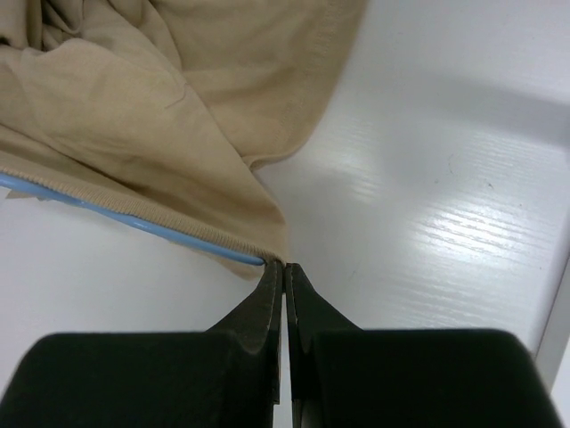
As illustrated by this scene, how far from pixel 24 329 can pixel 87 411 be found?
28.4cm

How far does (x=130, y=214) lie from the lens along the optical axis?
160 mm

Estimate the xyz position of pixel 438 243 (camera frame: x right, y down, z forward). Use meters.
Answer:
(0.089, 0.015, 0.211)

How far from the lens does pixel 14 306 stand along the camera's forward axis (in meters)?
0.25

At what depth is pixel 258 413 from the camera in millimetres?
57

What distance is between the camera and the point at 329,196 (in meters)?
0.22

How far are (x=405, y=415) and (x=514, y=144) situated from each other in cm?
22.2

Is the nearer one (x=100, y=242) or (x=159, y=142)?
(x=159, y=142)

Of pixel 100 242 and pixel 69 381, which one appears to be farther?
pixel 100 242

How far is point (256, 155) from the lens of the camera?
0.697 ft

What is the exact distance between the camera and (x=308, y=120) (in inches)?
8.47

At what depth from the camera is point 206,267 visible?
229 mm

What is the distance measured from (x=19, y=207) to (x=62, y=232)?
0.122ft

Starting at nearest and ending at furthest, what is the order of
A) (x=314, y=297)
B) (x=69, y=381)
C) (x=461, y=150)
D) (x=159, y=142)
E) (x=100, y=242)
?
(x=69, y=381), (x=314, y=297), (x=159, y=142), (x=461, y=150), (x=100, y=242)

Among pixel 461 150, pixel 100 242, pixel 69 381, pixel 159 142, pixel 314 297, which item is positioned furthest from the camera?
pixel 100 242

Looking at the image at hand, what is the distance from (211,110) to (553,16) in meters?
0.20

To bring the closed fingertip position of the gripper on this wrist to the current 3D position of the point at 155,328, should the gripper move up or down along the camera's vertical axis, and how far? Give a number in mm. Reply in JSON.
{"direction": "down", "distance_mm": 52}

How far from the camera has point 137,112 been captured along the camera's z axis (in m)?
0.18

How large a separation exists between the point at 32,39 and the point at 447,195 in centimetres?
25.1

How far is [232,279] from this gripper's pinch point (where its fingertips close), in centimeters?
8.8

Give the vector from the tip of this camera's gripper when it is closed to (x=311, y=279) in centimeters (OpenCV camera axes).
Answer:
(1.5, 1.7, 7.2)

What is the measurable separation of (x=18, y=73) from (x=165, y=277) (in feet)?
0.46

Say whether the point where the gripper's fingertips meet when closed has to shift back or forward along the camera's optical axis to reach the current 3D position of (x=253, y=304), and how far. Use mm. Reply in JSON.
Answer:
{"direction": "back", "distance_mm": 53}

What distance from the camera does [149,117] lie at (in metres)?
0.18

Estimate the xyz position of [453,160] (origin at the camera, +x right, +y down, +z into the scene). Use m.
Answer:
(0.097, -0.035, 0.209)

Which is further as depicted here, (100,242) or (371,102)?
(100,242)

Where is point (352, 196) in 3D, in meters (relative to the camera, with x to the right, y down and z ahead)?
(0.037, -0.013, 0.216)
